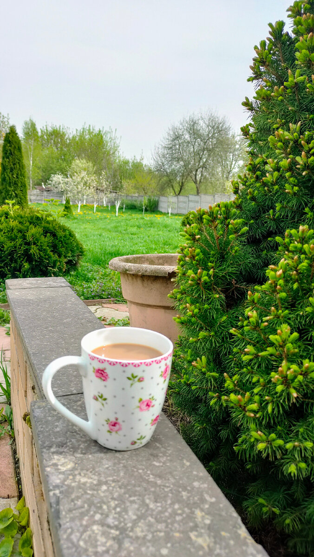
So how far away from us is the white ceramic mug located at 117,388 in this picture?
41 centimetres
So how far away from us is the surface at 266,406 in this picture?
47 centimetres
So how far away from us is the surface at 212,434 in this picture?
59 centimetres
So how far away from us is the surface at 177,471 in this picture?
41 centimetres
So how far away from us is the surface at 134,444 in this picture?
43 centimetres
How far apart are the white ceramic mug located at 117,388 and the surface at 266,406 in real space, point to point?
17 centimetres
